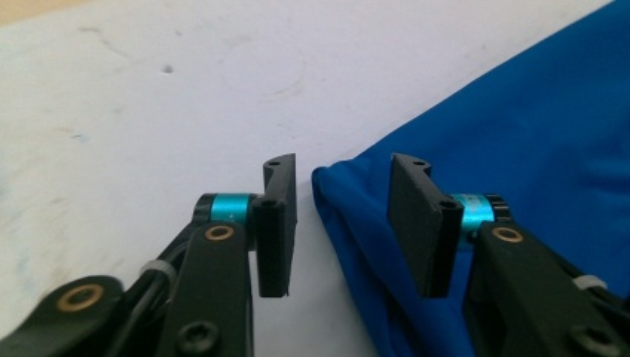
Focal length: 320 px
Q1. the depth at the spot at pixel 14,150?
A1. Roughly 155 mm from the viewpoint.

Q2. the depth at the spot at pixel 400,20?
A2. Roughly 218 mm from the viewpoint.

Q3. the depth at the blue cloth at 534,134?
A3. Roughly 164 mm from the viewpoint.

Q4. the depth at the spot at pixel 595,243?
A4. Roughly 122 mm from the viewpoint.

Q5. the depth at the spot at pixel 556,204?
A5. Roughly 137 mm from the viewpoint.

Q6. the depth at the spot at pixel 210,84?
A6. Roughly 182 mm from the viewpoint.

